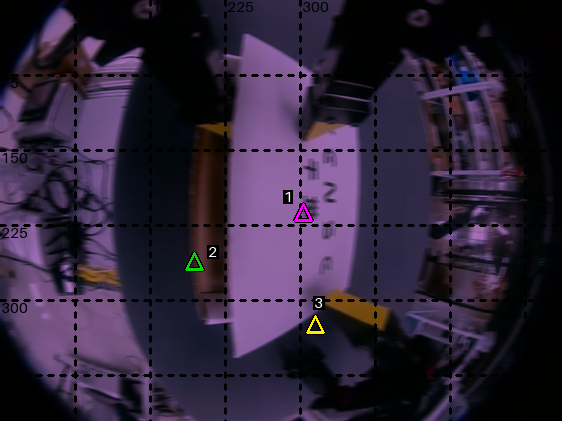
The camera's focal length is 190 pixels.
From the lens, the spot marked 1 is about 12cm away.
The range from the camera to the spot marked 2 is 14cm.
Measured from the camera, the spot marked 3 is 22cm away.
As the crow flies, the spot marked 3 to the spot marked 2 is 19cm.
